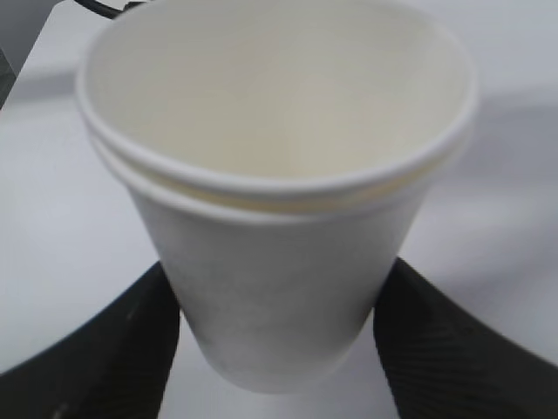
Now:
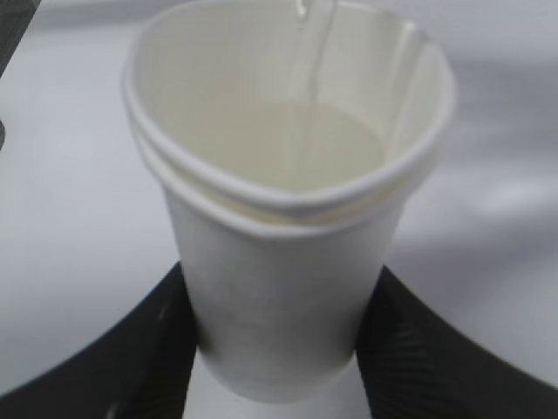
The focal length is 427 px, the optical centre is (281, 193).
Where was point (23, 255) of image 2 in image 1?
[3, 326]
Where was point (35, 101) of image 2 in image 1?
[15, 170]
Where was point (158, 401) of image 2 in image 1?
on the gripper
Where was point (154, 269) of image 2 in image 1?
hidden
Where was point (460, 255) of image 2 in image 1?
hidden
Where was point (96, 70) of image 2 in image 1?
[75, 135]
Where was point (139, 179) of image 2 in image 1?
[117, 240]
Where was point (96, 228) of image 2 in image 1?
[75, 293]
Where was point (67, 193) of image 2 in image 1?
[47, 260]
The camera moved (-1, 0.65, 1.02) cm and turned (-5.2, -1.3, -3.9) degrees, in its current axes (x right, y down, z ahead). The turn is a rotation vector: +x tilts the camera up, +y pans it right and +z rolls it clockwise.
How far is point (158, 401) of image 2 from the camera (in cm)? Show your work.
Same point in image 1: it moves with the camera, so can't triangulate
Estimated depth ≈ 7.9 cm
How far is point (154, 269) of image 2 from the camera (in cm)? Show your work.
Same point in image 1: hidden, so can't triangulate
Estimated depth ≈ 21.1 cm
